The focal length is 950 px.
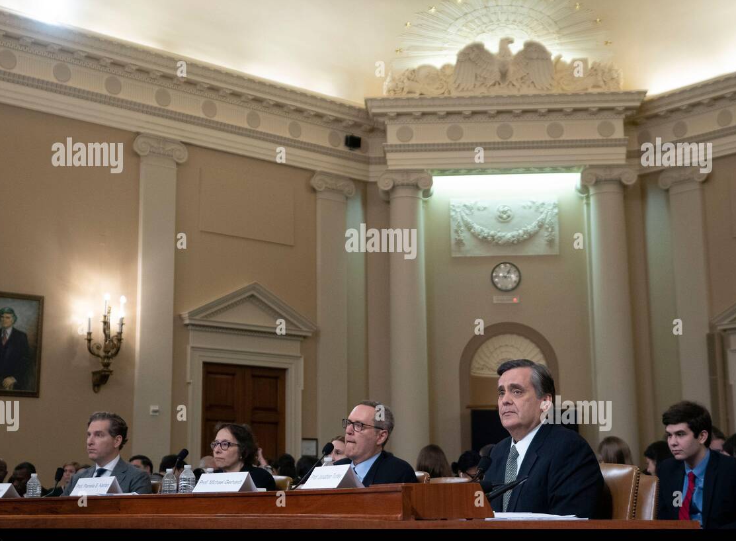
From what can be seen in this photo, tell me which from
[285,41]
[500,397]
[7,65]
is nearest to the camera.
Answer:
[500,397]

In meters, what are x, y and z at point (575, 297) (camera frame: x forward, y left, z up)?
(13.40, -2.95, -0.38)

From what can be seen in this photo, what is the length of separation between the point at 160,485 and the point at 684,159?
9070mm

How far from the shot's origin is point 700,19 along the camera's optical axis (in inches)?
506

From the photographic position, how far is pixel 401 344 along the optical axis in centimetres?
1266

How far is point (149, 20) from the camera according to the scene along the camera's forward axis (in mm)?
12054

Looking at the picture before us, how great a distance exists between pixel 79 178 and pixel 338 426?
4.63 m

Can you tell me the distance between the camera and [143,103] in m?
11.8

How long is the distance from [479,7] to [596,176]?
293 cm

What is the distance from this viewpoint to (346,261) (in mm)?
13287

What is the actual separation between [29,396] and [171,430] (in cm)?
175

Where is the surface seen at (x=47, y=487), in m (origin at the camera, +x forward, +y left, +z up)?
(10.41, 3.52, -2.37)

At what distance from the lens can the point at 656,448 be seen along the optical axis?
6650 mm

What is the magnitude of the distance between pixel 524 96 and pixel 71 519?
35.8 feet

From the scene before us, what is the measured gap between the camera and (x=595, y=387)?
12.9m

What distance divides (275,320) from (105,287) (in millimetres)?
2312

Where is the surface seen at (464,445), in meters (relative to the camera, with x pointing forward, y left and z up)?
(13.12, -1.34, -2.43)

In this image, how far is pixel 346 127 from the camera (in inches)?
532

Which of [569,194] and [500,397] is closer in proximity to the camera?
[500,397]

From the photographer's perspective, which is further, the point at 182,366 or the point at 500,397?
the point at 182,366

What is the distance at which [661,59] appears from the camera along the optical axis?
13.4m

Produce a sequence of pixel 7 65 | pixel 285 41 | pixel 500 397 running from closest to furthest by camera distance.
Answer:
pixel 500 397, pixel 7 65, pixel 285 41

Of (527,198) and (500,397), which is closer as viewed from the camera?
(500,397)
